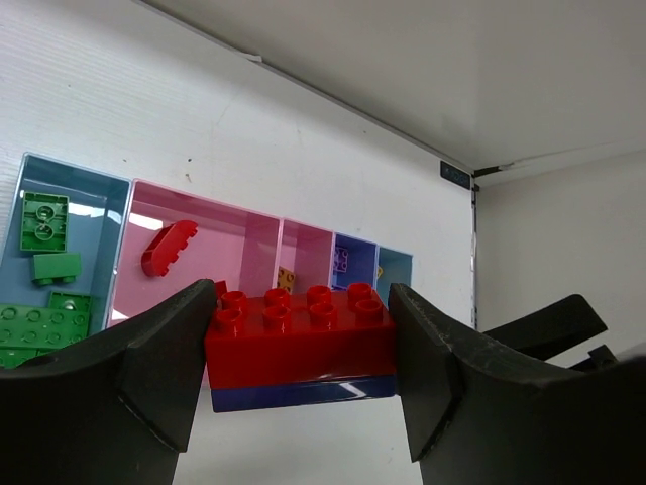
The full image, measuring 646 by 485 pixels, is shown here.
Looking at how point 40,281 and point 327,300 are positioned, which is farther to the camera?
point 40,281

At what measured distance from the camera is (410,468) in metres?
0.621

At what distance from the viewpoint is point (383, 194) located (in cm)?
63.4

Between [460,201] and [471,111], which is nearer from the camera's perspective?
[471,111]

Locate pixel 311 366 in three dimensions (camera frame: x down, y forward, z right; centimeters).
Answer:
(4.0, 13.4, -0.1)

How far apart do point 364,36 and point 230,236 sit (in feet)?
0.928

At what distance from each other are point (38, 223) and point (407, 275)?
0.428 metres

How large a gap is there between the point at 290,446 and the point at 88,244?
0.328 metres

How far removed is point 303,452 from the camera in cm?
49.4

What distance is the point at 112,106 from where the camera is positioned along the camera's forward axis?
0.386 meters

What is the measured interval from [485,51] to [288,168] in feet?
0.915

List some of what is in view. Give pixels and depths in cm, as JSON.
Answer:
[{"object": "red lego", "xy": [300, 328], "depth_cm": 13.3}, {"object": "dark purple plate", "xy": [303, 391], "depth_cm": 13.7}]

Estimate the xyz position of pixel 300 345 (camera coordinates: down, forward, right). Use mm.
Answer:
(33, 131, -5)

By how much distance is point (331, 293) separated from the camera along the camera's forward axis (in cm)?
15.6

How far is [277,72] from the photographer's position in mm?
517

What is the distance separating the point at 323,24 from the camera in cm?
45.0

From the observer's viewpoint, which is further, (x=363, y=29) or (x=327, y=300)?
(x=363, y=29)

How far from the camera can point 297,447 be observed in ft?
1.605
